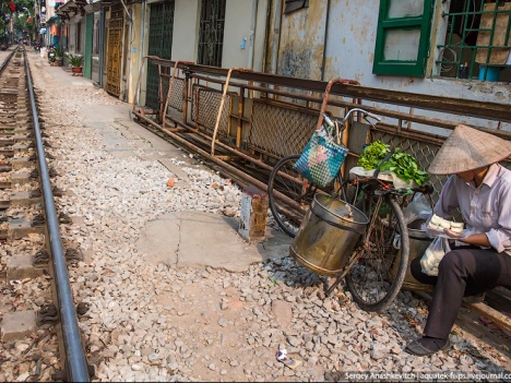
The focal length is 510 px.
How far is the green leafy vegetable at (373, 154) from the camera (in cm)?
375.0
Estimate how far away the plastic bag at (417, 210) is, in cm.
375.8
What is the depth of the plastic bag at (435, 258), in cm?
331.8
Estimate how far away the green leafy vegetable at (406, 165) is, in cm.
348.0
